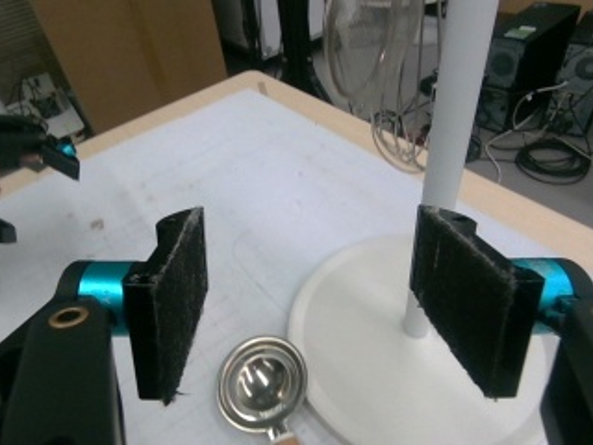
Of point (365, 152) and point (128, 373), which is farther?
point (365, 152)

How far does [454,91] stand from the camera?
18.5 cm

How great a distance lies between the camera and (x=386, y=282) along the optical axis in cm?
36.6

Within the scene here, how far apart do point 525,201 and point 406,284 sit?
0.190 m

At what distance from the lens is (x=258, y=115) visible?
640 mm

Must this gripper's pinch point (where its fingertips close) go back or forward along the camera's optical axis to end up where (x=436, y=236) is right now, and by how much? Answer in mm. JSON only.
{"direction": "back", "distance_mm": 17}

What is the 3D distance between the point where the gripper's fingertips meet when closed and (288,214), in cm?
35.1

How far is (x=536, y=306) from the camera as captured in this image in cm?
6.9

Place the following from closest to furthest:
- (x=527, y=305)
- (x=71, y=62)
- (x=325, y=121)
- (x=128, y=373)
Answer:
(x=527, y=305) → (x=128, y=373) → (x=325, y=121) → (x=71, y=62)

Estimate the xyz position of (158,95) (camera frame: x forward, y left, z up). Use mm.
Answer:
(1947, 684, 629)

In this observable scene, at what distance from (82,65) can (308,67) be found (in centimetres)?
100.3

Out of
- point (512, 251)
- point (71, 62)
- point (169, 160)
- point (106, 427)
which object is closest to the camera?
point (106, 427)

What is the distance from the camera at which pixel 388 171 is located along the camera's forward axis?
499 millimetres

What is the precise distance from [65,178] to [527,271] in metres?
0.638

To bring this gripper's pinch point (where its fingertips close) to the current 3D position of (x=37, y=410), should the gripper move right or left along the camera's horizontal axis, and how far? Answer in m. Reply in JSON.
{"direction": "left", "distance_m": 0.032}

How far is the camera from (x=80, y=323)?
0.061 metres

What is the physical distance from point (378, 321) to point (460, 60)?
222mm

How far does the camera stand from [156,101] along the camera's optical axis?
195.8 centimetres

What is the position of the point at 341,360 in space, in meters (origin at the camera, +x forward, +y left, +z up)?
(0.318, -0.035, -0.108)

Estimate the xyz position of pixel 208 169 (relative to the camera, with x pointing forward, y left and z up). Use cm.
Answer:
(54.7, 12.1, 7.3)

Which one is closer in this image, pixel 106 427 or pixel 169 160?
pixel 106 427

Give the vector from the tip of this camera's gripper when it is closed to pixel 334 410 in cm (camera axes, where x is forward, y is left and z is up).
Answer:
(17.8, -2.6, -12.9)

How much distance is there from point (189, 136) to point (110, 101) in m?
1.476

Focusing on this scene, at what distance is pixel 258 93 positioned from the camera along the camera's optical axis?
27.53 inches

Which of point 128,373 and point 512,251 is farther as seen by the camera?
point 512,251

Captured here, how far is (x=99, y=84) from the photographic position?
69.86 inches

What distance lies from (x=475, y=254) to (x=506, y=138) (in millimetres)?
1746
